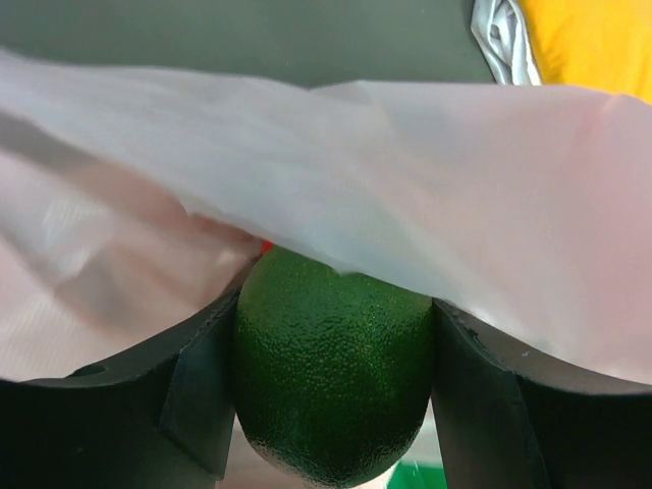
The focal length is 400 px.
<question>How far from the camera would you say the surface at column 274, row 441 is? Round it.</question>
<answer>4 in</answer>
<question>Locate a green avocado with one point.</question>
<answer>column 331, row 393</answer>
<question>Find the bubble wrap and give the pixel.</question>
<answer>I don't see the bubble wrap anywhere in the frame.</answer>
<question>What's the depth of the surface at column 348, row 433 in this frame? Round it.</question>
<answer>4 in</answer>
